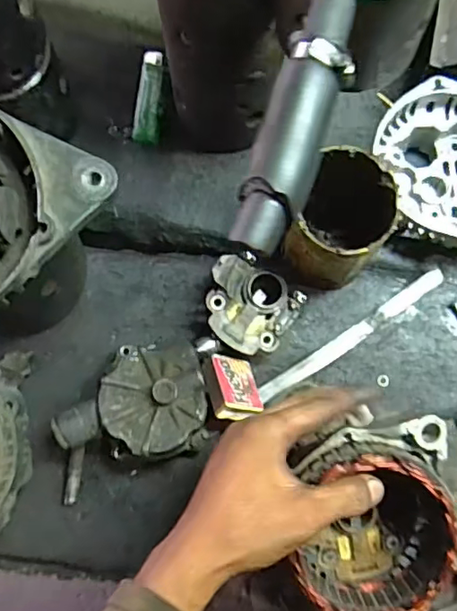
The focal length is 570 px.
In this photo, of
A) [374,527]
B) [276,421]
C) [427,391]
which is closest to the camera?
[276,421]

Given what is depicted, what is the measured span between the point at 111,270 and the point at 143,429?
0.489 ft

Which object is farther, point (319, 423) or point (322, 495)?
point (319, 423)

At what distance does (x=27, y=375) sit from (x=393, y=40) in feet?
1.198

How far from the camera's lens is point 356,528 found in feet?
1.329

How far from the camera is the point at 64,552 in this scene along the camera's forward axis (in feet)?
1.496

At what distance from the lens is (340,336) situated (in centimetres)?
48.2

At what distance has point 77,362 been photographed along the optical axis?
0.501 m

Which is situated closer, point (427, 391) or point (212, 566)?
point (212, 566)

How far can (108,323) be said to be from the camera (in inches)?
19.93

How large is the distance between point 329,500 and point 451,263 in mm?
275

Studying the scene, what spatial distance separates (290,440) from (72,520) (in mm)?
223

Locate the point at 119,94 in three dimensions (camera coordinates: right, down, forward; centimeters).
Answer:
(-9.0, -17.7, 53.6)

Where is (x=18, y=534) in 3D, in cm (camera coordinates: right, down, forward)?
(-16.7, 18.6, 46.1)

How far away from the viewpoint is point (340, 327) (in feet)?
1.595

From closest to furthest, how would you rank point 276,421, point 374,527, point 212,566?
point 212,566, point 276,421, point 374,527

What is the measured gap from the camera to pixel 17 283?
1.120 feet

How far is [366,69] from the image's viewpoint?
1.133 ft

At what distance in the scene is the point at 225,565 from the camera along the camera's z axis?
309 mm

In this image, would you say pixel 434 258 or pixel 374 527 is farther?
pixel 434 258

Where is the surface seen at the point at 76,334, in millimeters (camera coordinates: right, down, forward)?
(-127, 28, 508)

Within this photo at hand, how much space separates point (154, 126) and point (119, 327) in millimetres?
176

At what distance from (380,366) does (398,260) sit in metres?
0.096
